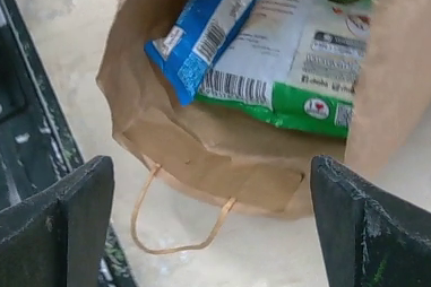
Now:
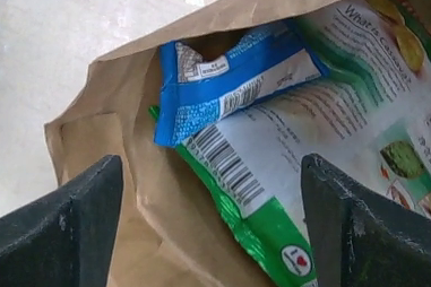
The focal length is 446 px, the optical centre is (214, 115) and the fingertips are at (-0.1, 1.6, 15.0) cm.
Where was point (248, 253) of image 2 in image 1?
[289, 128]
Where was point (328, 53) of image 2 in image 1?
out of view
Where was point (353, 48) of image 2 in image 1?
out of view
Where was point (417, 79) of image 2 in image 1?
out of view
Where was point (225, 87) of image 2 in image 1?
[191, 42]
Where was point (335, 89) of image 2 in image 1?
out of view
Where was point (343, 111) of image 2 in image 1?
out of view
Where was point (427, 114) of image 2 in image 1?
out of view
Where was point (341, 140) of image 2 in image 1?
[291, 15]
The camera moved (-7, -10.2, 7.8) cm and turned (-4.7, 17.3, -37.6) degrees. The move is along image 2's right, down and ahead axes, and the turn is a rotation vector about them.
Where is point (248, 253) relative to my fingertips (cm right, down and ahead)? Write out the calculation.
Same point in image 1: (289, 128)
Lens distortion: small
Without the rotation = (289, 128) rotated by (4.7, -17.3, 37.6) degrees = (151, 94)
Parallax in y = 94 - 253 = -159 px
Pixels from centre = 94 - 115 = -21 px
Depth = (focal length · move down - pixels from centre · move ahead) / parallax = (446 · (-10.2) - (-21) · 7.8) / (-159) = (-4549.2 - (-163.8)) / (-159) = -4385.4 / (-159) = 27.6 cm
Right of the camera = (x - centre x) · depth / focal length = (248 - 214) · 27.6 / 446 = 2.1 cm
Down from the camera = (y - centre y) · depth / focal length = (253 - 115) · 27.6 / 446 = 8.5 cm
From the fingertips = (right, down, depth) - fingertips = (2.1, 8.5, 27.6) - (-0.1, 1.6, 15.0) = (2.2, 6.9, 12.6) cm
Between the fingers? no
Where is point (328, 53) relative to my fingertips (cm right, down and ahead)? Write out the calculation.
Same point in image 1: out of view, so can't triangulate
Depth by eye ≈ 31.1 cm
Right of the camera = (x - centre x) · depth / focal length = (328 - 214) · 31.1 / 446 = 7.9 cm
Down from the camera = (y - centre y) · depth / focal length = (53 - 115) · 31.1 / 446 = -4.3 cm
From the fingertips = (right, down, depth) - fingertips = (7.9, -4.3, 31.1) - (-0.1, 1.6, 15.0) = (8.0, -5.9, 16.1) cm
Between the fingers? no
